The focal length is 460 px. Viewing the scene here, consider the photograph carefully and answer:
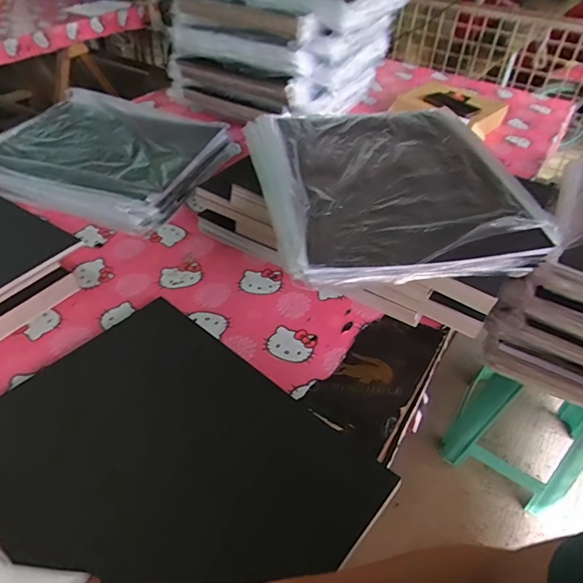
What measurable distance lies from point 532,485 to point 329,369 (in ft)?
3.784

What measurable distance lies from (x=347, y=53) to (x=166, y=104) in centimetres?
67.8

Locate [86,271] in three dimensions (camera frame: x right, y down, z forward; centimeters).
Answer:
(-40.4, -3.9, 90.2)

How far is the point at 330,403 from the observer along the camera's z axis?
27.84 inches

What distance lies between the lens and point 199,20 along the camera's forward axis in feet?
4.216

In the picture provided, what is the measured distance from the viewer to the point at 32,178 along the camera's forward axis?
3.540 feet

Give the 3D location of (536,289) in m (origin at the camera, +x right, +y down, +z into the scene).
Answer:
(0.548, -0.004, 1.023)

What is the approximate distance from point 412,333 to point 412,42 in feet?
6.096

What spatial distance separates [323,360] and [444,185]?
15.33 inches

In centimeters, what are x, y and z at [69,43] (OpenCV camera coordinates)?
(-115.9, -129.2, 238.1)

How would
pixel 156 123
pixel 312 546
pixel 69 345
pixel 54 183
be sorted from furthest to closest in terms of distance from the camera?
pixel 156 123
pixel 54 183
pixel 69 345
pixel 312 546

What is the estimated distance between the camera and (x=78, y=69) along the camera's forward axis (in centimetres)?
248.7

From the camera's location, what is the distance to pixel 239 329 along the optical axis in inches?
31.88

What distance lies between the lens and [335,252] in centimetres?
69.6

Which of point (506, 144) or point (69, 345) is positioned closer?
point (69, 345)

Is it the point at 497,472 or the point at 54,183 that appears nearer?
the point at 54,183

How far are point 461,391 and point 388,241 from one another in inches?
57.31

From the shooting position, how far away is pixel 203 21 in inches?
50.50

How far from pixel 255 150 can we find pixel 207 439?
57.9 cm

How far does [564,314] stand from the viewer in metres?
1.026

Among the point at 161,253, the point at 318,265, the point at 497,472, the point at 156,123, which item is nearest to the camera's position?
the point at 318,265

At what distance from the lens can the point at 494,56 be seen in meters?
2.247
